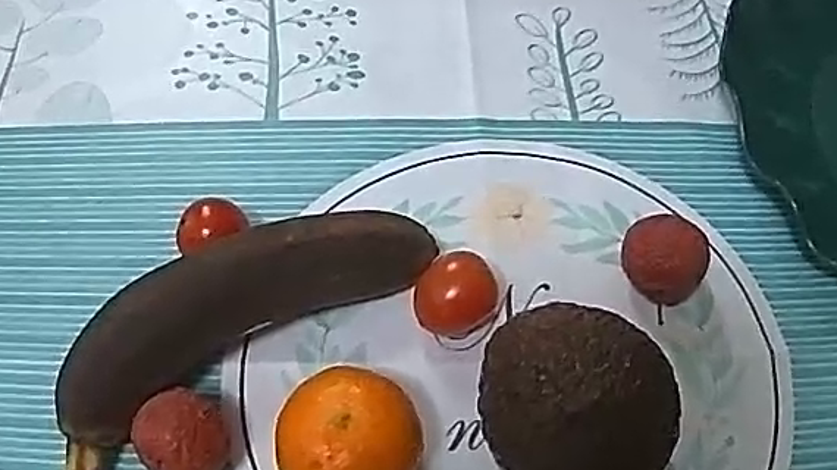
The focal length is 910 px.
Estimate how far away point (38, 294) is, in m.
0.325
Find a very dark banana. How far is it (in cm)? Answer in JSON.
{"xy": [223, 312], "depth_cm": 28.8}
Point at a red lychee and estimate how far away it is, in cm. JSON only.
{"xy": [664, 256], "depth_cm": 30.2}
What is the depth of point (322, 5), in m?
0.407
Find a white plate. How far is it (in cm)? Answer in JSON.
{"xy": [723, 304], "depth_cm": 31.9}
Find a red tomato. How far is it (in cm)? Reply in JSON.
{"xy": [454, 293], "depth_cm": 29.8}
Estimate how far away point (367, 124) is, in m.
0.367
